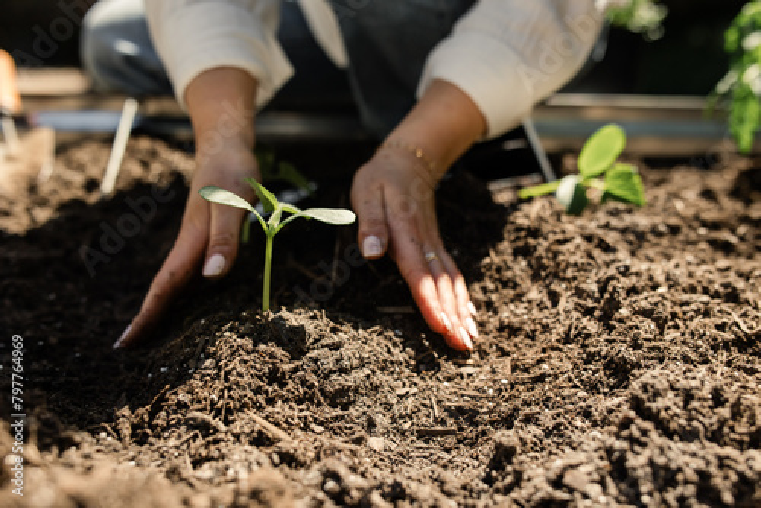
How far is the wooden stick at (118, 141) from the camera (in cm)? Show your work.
Edge pixels: (133, 98), (105, 196)
Actual span ≈ 10.2 cm
Span in the image = √((133 - 105)² + (196 - 98)²) = 102 px
Focal length ≈ 1080 px
Distance = focal length × actual span / span in the image = 1080 × 10.2 / 102 = 108.0 cm
